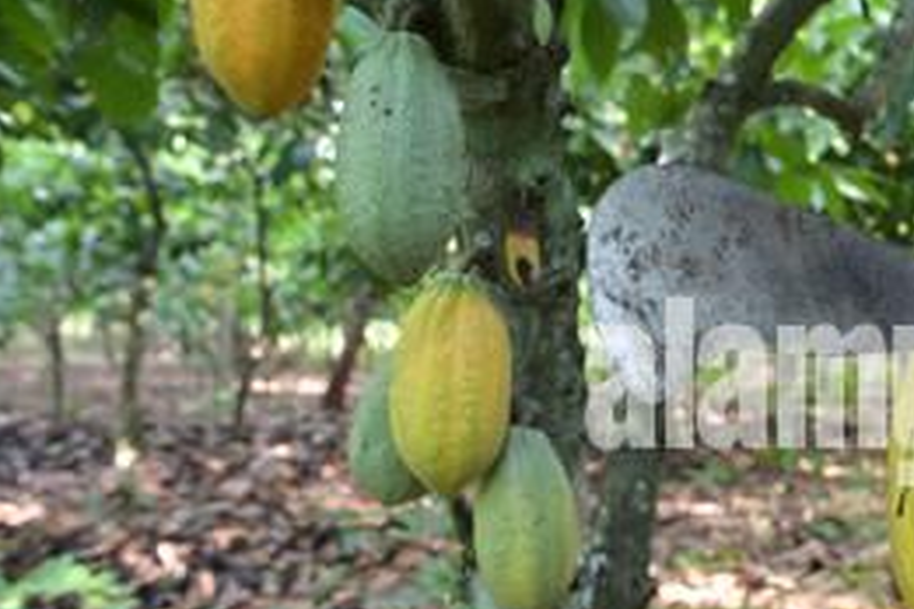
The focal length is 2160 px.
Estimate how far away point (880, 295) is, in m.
1.271
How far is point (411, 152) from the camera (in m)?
1.229
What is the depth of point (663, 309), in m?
1.234
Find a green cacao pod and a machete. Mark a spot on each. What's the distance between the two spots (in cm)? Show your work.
Green cacao pod: at (400, 159), depth ≈ 122.7 cm
Machete: at (793, 271), depth ≈ 125.1 cm
Difference in the image plane ≈ 23.2 cm
Depth difference = 125.1 - 122.7 = 2.4 cm
Total distance = √(difference in the image plane² + depth difference²) = √(23.2² + 2.4²) = 23.3 cm
